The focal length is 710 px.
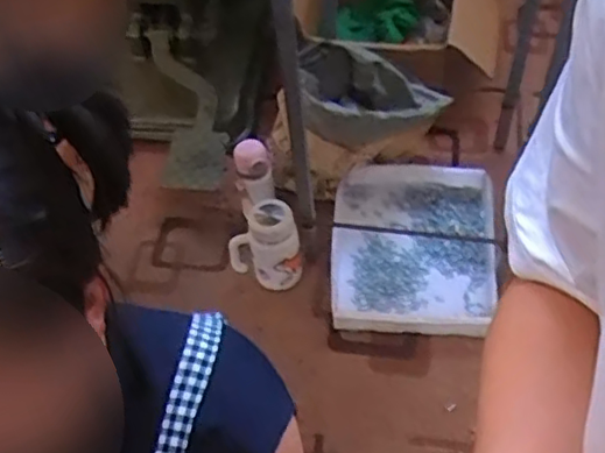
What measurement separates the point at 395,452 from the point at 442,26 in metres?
0.995

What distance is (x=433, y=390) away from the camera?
53.17 inches

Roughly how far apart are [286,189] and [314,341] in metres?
0.345

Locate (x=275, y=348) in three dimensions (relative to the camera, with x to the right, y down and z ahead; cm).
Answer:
(-5.3, 24.3, 139.4)

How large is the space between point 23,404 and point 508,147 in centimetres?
138.9

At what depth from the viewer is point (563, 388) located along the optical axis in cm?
32.6

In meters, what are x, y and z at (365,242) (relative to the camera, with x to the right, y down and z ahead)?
(0.134, 0.035, 1.520)

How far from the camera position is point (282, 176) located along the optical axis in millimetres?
1532

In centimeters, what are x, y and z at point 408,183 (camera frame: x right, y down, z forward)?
(23.5, -9.5, 158.4)

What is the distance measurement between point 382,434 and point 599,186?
1.097 m

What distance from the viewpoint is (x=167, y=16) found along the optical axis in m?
1.719

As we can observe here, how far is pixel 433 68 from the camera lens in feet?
5.196

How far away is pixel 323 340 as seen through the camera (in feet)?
4.690

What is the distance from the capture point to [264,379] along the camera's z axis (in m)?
0.600

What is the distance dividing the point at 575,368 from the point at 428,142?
1365mm

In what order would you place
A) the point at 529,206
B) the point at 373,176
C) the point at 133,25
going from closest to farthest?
the point at 529,206 < the point at 373,176 < the point at 133,25

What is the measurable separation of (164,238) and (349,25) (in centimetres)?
71.2

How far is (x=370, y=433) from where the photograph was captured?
1309 millimetres

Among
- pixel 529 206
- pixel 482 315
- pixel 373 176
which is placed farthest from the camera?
pixel 373 176

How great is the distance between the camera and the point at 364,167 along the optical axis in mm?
1560

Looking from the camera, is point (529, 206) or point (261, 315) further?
point (261, 315)

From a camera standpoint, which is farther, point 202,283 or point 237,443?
point 202,283

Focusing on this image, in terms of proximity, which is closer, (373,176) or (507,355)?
(507,355)
